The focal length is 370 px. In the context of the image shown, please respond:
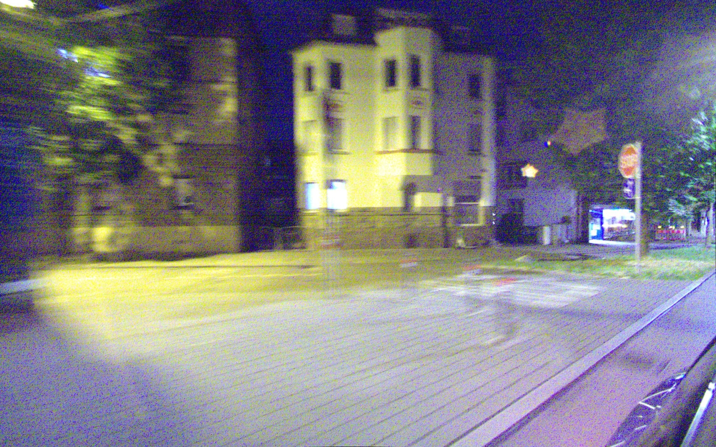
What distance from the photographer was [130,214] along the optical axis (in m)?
18.2

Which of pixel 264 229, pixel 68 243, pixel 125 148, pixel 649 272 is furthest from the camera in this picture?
pixel 264 229

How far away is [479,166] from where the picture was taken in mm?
20471

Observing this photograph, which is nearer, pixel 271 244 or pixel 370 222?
pixel 370 222

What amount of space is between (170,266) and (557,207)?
24756 millimetres

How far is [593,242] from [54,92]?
28083 millimetres

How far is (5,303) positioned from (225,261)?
8.83 meters

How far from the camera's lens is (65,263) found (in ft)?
46.1

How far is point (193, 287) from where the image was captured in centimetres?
933

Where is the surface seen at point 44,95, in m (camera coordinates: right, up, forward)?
(-3.90, 1.51, 4.67)

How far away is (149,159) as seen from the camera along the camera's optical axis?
1818 cm

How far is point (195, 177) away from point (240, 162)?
240cm

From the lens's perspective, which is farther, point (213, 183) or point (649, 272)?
point (213, 183)

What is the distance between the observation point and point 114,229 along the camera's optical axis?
59.4ft

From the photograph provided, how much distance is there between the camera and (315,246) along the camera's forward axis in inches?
747

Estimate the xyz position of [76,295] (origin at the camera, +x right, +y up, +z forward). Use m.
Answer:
(-5.87, -1.56, 7.86)

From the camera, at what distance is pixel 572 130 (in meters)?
15.9

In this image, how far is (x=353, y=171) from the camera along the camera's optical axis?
1912 centimetres

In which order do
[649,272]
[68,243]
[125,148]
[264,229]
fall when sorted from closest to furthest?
[649,272], [125,148], [68,243], [264,229]

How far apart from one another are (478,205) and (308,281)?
45.5 feet

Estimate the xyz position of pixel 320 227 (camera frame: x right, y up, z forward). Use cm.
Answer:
(-170, -38, 1898)

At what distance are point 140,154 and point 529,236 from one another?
2282 centimetres

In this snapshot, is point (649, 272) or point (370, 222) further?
point (370, 222)
